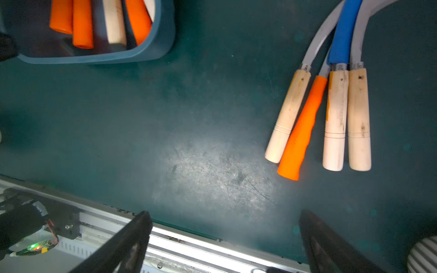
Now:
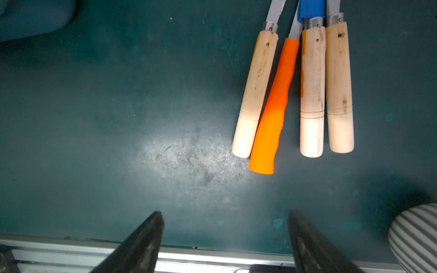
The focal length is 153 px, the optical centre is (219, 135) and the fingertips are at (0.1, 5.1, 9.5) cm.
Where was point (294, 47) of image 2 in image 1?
[323, 83]
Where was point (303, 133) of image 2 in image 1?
[326, 149]
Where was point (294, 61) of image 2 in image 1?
[322, 93]
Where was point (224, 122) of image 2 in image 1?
[260, 133]
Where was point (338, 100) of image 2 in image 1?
[357, 126]
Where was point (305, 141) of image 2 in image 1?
[327, 156]
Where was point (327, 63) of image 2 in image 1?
[349, 97]
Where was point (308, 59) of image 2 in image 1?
[333, 93]
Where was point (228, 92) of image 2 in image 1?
[267, 111]
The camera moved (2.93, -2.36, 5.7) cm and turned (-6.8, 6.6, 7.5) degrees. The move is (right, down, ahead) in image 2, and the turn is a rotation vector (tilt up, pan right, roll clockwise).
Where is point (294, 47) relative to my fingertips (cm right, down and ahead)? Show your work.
Match in image 1: (323, 83)
Lens distortion: small
Corrected for the turn = (323, 83) rotated by (6.8, -6.6, -7.5) degrees = (295, 54)
Parallax in y = 54 − 47 = 7 px, too small to triangulate
Estimated depth ≈ 16.1 cm
Right of the camera ≈ 8.0 cm
Down from the camera ≈ -8.5 cm
Offset = (right, down, depth) − fingertips = (8.0, -8.5, 16.1) − (0.1, 5.1, 9.5) = (7.9, -13.6, 6.6) cm
Between the fingers? no
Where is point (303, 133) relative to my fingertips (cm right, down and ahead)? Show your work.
Match in image 1: (326, 149)
Lens distortion: small
Corrected for the turn = (326, 149) rotated by (6.8, -6.6, -7.5) degrees = (301, 118)
Parallax in y = 118 − 133 = -15 px
Pixels from centre = 118 − 135 = -17 px
Depth = (focal length × move down − pixels from centre × move ahead) ÷ parallax = (153 × (-2.36) − (-17) × 5.7) ÷ (-15) = (-361.08 − (-96.9)) ÷ (-15) = -264.18 ÷ (-15) = 17.6 cm
Right of the camera = (x − centre x) × depth ÷ focal length = (303 − 219) × 17.6 ÷ 153 = 9.7 cm
Down from the camera = (y − centre y) × depth ÷ focal length = (133 − 135) × 17.6 ÷ 153 = -0.2 cm
Offset = (right, down, depth) − fingertips = (9.7, -0.2, 17.6) − (0.1, 5.1, 9.5) = (9.6, -5.3, 8.1) cm
Between the fingers? no
